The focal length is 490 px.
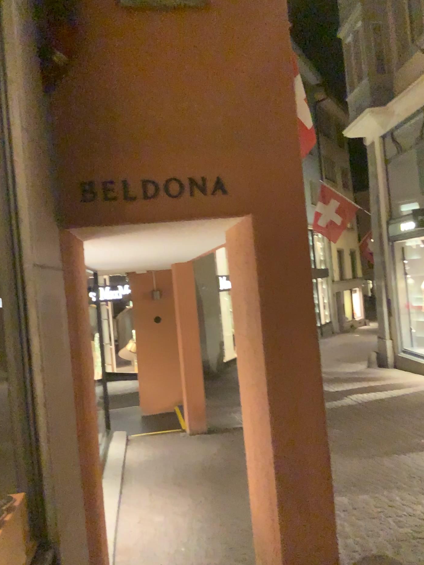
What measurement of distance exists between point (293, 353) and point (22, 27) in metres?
1.84

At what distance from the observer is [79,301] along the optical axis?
254cm

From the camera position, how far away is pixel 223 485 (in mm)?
4751

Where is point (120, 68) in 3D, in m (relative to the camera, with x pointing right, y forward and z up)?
(-0.44, 2.32, 1.03)

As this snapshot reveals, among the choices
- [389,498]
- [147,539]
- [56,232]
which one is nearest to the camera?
[56,232]

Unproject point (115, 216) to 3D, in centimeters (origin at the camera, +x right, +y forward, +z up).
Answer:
(-46, 233, 32)

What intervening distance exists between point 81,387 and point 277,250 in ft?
3.83

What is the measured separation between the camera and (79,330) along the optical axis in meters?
2.47

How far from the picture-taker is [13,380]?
1747mm

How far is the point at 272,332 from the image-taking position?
7.96 ft

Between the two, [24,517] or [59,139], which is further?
[59,139]

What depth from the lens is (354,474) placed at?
4831 mm

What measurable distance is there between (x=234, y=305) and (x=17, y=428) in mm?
1419

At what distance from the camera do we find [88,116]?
7.52ft

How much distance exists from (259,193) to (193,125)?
0.47 metres

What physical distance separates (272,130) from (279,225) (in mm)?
484

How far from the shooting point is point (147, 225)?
2.44m

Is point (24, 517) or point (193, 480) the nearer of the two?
point (24, 517)

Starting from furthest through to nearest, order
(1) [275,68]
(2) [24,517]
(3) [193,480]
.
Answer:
1. (3) [193,480]
2. (1) [275,68]
3. (2) [24,517]

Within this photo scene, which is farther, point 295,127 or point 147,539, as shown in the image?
point 147,539

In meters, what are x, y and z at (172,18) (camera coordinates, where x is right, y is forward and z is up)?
(-0.19, 2.36, 1.29)

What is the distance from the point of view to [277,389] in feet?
7.96

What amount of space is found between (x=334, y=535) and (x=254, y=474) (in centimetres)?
59
